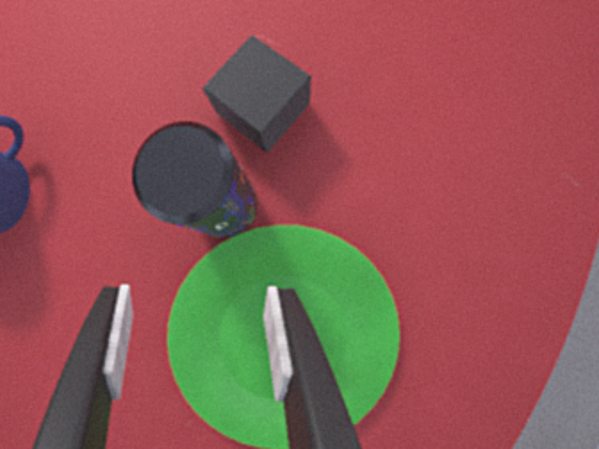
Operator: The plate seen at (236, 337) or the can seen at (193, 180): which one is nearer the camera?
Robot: I'd say the can.
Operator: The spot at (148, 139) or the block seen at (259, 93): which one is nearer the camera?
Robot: I'd say the spot at (148, 139).
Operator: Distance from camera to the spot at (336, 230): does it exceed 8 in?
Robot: Yes.
